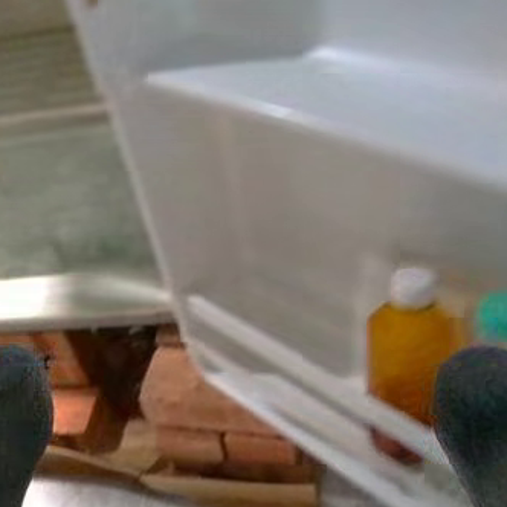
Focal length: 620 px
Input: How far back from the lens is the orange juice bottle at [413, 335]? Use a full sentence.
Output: The distance between the lens and the orange juice bottle at [413, 335] is 45.1 cm.
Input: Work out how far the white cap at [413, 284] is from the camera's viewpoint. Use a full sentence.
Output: In camera coordinates, the white cap at [413, 284] has a depth of 43.2 cm.
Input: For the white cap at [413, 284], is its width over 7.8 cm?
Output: no
